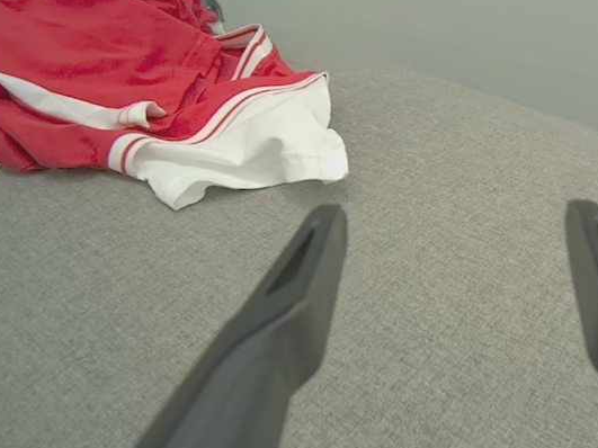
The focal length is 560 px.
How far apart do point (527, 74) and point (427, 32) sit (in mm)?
155

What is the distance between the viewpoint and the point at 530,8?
2.030 feet

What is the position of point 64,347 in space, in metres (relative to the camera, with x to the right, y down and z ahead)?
(-0.094, 0.050, 0.262)

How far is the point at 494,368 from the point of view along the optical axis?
0.215m

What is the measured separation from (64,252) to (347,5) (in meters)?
0.625

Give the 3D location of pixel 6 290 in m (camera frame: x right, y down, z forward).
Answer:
(-0.131, 0.030, 0.294)

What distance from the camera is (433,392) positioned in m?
0.213

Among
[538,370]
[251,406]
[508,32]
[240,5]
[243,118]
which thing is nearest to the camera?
[251,406]

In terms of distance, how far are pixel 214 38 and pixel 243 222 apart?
0.202 m

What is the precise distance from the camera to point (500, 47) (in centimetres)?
67.3

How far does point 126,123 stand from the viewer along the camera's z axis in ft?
1.153

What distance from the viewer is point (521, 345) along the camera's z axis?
221 mm

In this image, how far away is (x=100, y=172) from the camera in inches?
14.10

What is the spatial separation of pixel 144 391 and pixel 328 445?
76mm

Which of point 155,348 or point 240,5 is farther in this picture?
point 240,5

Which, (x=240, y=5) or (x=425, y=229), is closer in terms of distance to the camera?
(x=425, y=229)

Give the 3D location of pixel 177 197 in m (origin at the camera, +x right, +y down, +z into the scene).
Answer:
(-0.062, -0.015, 0.315)

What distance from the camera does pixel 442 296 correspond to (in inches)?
9.74

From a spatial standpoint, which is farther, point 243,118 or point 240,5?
point 240,5

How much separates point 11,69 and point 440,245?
292 millimetres

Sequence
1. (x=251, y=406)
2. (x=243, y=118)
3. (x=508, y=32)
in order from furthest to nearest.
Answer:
(x=508, y=32)
(x=243, y=118)
(x=251, y=406)

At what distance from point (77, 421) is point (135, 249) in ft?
0.298

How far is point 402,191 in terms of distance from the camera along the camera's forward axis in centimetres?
30.9
